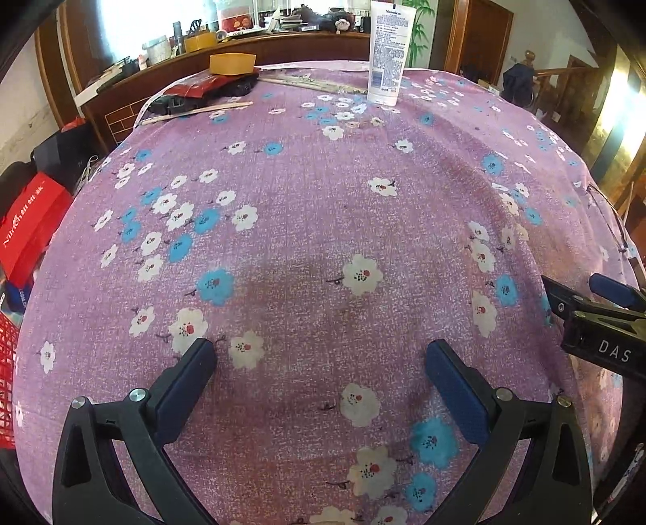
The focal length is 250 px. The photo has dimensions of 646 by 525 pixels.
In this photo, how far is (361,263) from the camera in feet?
0.456

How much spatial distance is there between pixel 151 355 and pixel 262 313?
70mm

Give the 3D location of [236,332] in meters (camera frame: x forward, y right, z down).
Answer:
(0.117, -0.043, 0.032)

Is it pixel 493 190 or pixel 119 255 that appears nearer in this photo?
pixel 119 255

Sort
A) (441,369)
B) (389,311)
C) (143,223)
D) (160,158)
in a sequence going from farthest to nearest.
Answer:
(160,158)
(143,223)
(389,311)
(441,369)

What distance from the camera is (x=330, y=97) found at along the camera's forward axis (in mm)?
296

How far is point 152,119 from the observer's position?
0.273 m

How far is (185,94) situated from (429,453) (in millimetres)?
438

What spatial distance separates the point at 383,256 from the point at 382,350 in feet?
0.182

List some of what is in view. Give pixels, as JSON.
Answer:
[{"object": "white tube", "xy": [390, 53]}]

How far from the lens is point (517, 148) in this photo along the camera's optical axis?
0.256 meters

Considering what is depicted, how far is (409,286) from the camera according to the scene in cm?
13.1

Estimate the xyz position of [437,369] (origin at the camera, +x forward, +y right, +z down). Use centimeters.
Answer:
(9.4, 5.1, 4.4)

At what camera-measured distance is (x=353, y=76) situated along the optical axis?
14.20 inches

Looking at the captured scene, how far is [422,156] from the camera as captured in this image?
0.206m

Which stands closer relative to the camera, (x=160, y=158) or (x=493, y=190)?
(x=493, y=190)

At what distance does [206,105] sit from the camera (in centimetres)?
29.2

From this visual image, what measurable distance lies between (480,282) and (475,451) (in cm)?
9.9
